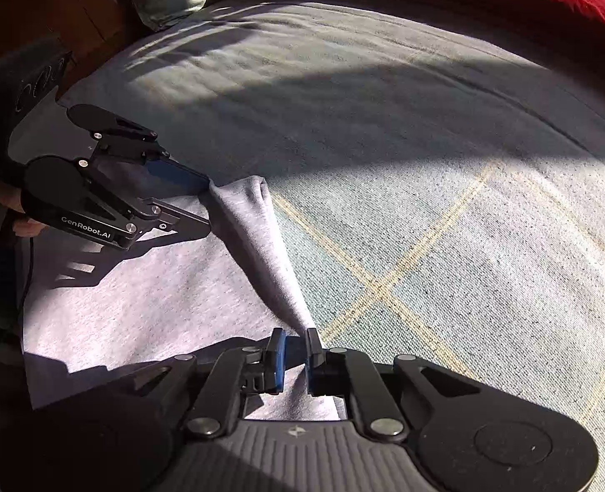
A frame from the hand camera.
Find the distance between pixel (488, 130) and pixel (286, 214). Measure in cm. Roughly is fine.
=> Close to 19 cm.
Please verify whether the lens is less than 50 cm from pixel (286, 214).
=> Yes.
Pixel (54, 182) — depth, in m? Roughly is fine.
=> I'd estimate 0.13 m.
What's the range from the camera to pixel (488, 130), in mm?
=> Around 223 mm.
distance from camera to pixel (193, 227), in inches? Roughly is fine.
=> About 8 in from the camera.
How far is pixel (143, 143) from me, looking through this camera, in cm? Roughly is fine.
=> About 21 cm from the camera.
